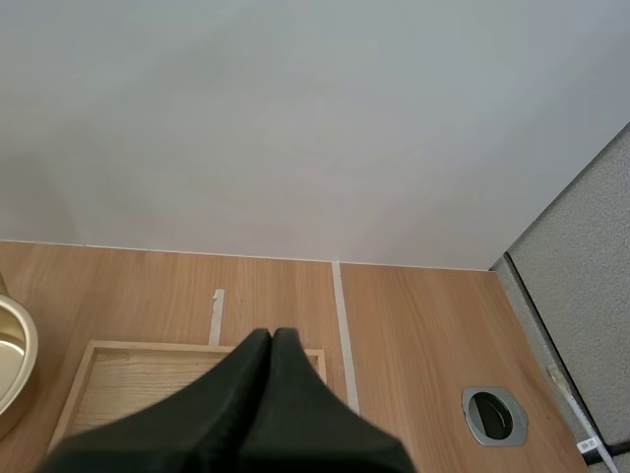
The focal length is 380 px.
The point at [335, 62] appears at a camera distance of 33 centimetres.
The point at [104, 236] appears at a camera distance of 50 centimetres.
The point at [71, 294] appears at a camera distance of 46 centimetres.
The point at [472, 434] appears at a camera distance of 44 centimetres.
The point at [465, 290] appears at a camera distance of 58 centimetres.
